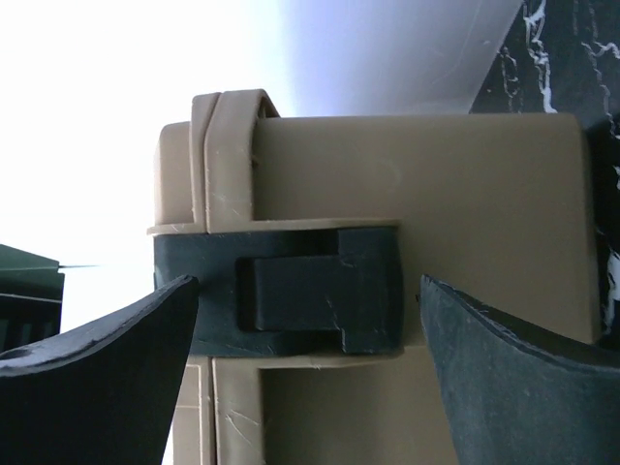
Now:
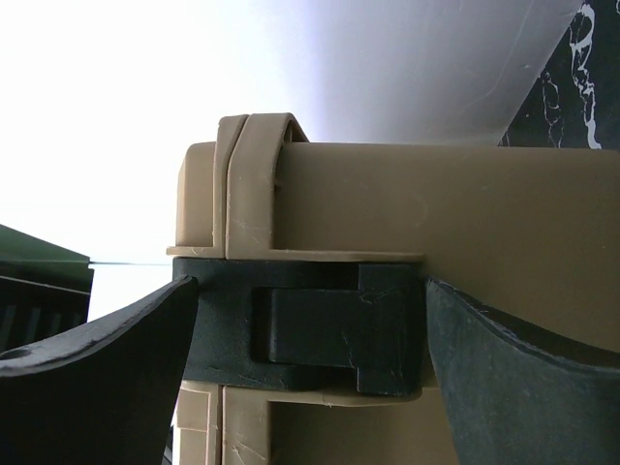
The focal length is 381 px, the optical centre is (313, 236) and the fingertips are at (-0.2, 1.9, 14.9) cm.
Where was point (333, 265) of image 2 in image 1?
[314, 232]
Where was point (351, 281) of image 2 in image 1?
[331, 246]
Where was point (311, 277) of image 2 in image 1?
[293, 245]
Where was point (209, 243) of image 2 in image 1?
[190, 219]
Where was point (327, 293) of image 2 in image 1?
[309, 259]
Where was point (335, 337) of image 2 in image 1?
[320, 302]
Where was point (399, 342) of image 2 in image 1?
[380, 301]
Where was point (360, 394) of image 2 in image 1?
[347, 355]
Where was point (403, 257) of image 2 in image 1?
[380, 221]
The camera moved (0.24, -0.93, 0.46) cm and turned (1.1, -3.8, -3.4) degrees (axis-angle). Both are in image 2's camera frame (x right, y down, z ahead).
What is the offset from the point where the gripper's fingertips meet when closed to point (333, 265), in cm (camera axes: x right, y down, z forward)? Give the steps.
Match in image 1: (314, 232)
Lens distortion: small
Without the rotation = (314, 232) rotated by (-1.1, 3.8, 3.4) degrees = (339, 240)
Parallax in y = 240 − 265 = -25 px
Pixels from centre = 240 − 236 = 4 px
Depth = (focal length × move down − pixels from centre × move ahead) ÷ parallax = (381 × (-0.93) − 4 × 0.46) ÷ (-25) = (-354.33 − 1.84) ÷ (-25) = -356.17 ÷ (-25) = 14.2 cm
Right of the camera = (x − centre x) × depth ÷ focal length = (333 − 313) × 14.2 ÷ 381 = 0.7 cm
Down from the camera = (y − centre y) × depth ÷ focal length = (265 − 236) × 14.2 ÷ 381 = 1.1 cm
Offset = (right, down, depth) − fingertips = (0.7, 1.1, 14.2) − (-0.2, 1.9, 14.9) = (0.9, -0.8, -0.7) cm
Would the fingertips close on that exact spot? maybe
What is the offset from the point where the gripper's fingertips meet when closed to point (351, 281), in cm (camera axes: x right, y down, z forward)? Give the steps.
Match in image 1: (331, 246)
Lens distortion: small
Without the rotation = (331, 246) rotated by (-1.1, 3.8, 3.4) degrees = (356, 255)
Parallax in y = 255 − 281 = -26 px
Pixels from centre = 255 − 236 = 19 px
Depth = (focal length × move down − pixels from centre × move ahead) ÷ parallax = (381 × (-0.93) − 19 × 0.46) ÷ (-26) = (-354.33 − 8.74) ÷ (-26) = -363.07 ÷ (-26) = 14.0 cm
Right of the camera = (x − centre x) × depth ÷ focal length = (351 − 313) × 14.0 ÷ 381 = 1.4 cm
Down from the camera = (y − centre y) × depth ÷ focal length = (281 − 236) × 14.0 ÷ 381 = 1.7 cm
Offset = (right, down, depth) − fingertips = (1.4, 1.7, 14.0) − (-0.2, 1.9, 14.9) = (1.6, -0.2, -0.9) cm
Would the fingertips close on that exact spot? yes
